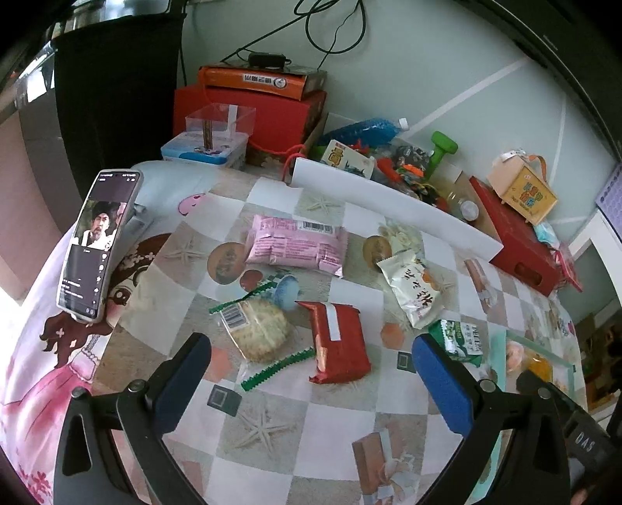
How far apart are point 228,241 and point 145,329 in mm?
129

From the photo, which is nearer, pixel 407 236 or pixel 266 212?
pixel 266 212

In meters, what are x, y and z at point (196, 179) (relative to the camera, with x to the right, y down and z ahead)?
(-0.164, -0.129, 0.303)

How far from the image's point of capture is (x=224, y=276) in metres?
0.225

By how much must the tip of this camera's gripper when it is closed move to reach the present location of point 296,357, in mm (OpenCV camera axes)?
(-11, 38, 56)

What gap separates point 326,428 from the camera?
0.540 ft

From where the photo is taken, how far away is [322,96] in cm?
44.8

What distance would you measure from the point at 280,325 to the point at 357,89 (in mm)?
574

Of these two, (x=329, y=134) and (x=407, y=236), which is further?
(x=329, y=134)

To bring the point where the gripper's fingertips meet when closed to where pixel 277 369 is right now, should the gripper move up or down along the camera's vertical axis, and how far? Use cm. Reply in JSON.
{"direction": "down", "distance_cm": 4.6}

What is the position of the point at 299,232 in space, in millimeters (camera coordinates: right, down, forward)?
(-10, -35, 233)

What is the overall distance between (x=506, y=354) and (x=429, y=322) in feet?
0.459

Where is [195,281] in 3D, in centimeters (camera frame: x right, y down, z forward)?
(-11.0, 1.3, 21.2)

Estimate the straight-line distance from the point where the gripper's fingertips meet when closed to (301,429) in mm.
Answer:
99

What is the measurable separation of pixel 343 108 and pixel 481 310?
1.789 feet

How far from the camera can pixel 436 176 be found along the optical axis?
565mm

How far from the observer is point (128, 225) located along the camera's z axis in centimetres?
22.7

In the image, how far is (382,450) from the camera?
0.159 m

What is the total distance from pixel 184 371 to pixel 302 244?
0.168 metres

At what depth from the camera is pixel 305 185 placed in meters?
0.351

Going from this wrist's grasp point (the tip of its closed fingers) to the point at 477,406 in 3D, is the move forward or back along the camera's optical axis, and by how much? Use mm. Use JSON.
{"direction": "back", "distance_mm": 76}

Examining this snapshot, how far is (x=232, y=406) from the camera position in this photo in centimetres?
16.0

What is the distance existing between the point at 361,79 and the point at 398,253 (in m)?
0.462

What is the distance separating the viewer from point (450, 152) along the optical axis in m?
0.470

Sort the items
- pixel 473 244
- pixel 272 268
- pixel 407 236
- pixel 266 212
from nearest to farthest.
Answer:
pixel 272 268
pixel 266 212
pixel 407 236
pixel 473 244

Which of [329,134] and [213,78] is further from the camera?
[329,134]

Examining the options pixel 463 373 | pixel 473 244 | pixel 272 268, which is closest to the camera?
pixel 463 373
